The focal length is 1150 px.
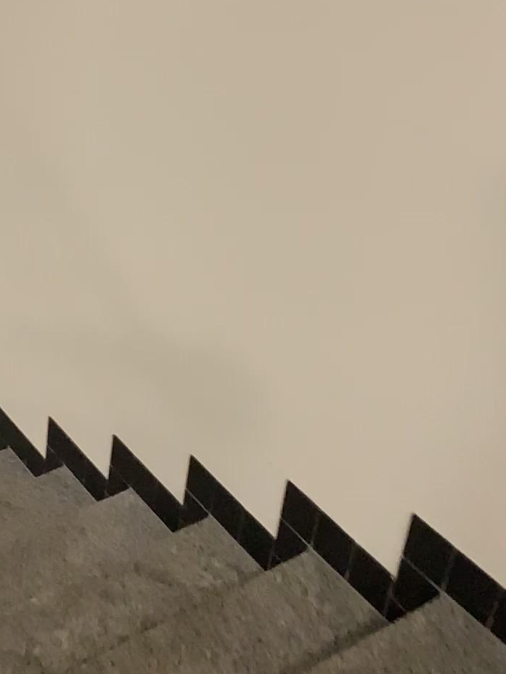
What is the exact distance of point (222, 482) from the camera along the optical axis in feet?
8.38

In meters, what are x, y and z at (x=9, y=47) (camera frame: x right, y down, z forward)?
(-0.60, -0.71, 2.77)

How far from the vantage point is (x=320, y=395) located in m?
2.22

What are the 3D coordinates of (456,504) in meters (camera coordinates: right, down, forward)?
(0.34, 0.28, 2.01)

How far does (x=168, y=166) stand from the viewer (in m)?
2.41

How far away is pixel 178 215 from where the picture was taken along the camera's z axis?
243 cm

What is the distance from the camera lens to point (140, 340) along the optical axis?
2686 mm

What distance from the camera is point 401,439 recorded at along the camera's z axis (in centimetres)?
207

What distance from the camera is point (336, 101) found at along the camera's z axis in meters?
1.96

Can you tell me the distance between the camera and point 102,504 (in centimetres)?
289

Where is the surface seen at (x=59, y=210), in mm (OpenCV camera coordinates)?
(-477, -311, 2808)

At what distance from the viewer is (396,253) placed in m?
1.96
